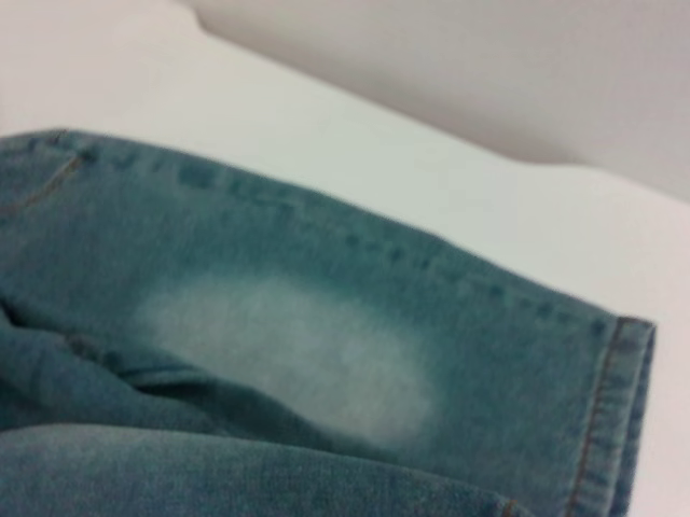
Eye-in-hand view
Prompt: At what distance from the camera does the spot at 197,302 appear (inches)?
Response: Looks like 14.9 in.

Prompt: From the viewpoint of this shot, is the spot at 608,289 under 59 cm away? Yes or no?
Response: Yes.

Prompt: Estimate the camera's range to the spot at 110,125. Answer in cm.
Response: I'd estimate 49.6 cm.

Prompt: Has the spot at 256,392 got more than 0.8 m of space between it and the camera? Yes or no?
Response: No.

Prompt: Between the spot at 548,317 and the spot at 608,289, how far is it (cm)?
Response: Estimated: 4.0 cm.

